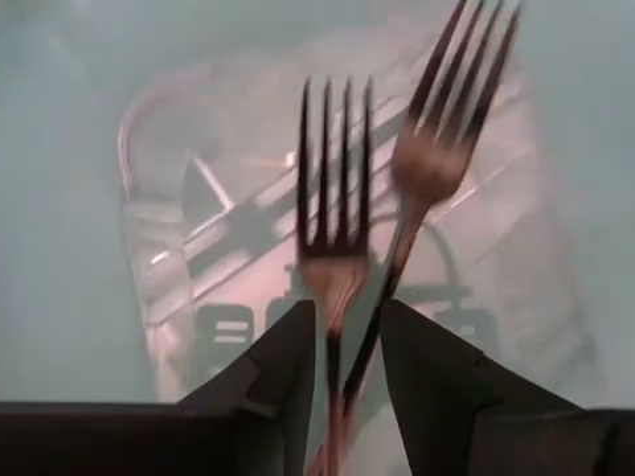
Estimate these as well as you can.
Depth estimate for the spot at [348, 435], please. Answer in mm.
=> around 134 mm
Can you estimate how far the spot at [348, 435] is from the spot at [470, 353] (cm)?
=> around 7.3 cm
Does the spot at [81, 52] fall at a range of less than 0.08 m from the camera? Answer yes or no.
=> no
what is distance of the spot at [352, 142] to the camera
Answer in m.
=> around 0.147 m
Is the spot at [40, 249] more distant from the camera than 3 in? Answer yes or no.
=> yes
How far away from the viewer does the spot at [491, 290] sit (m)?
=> around 0.143 m
